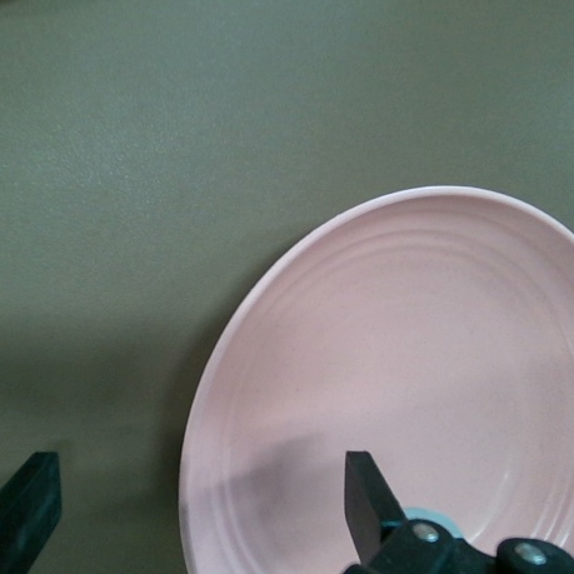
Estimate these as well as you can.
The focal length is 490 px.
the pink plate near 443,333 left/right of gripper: right
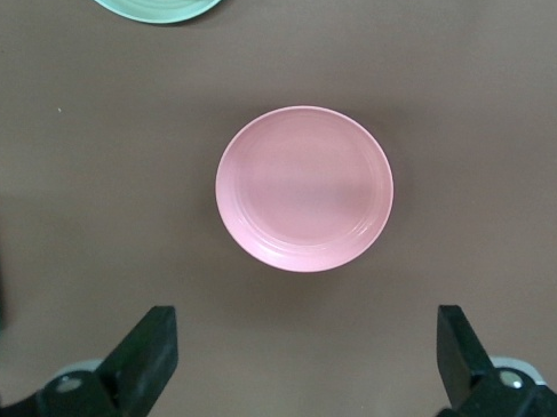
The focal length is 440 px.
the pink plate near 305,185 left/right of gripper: left
